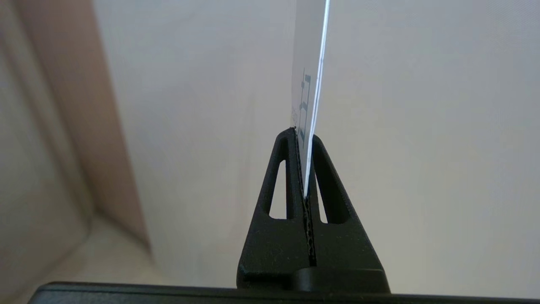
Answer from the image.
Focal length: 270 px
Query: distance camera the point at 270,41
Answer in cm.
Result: 28 cm
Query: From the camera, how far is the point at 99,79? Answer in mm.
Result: 532 mm
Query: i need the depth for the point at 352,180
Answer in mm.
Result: 339 mm
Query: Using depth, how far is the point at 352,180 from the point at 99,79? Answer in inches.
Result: 20 in
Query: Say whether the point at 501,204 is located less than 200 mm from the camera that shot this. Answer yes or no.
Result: no
